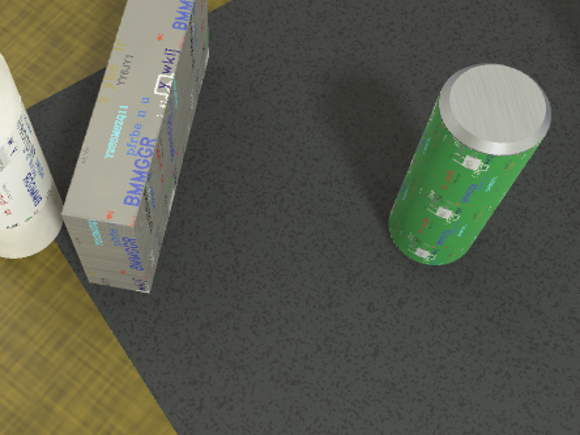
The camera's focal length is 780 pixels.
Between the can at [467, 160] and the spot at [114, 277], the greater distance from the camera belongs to the spot at [114, 277].
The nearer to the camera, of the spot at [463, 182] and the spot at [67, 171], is the spot at [463, 182].
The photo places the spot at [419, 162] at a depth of 42.5 cm.
